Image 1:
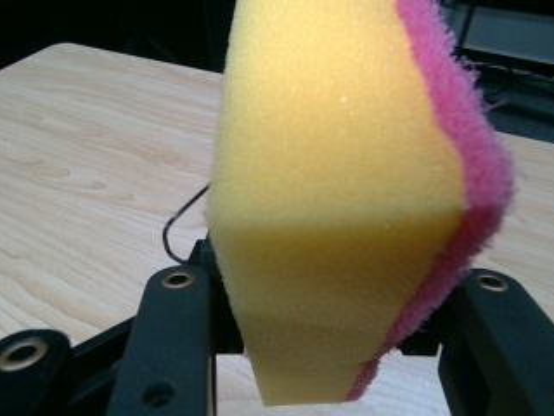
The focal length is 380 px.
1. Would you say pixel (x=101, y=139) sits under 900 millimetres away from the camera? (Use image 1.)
yes
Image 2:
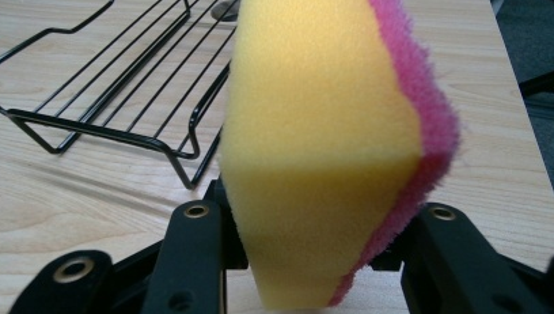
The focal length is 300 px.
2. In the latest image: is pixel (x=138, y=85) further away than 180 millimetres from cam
yes
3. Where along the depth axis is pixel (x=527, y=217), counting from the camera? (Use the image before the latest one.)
From the lens, pixel (x=527, y=217) is about 306 millimetres away.
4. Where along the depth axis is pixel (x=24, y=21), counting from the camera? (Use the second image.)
Seen from the camera, pixel (x=24, y=21) lies at a depth of 335 millimetres.
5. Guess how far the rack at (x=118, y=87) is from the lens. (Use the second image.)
The distance between the lens and the rack at (x=118, y=87) is 245 millimetres.
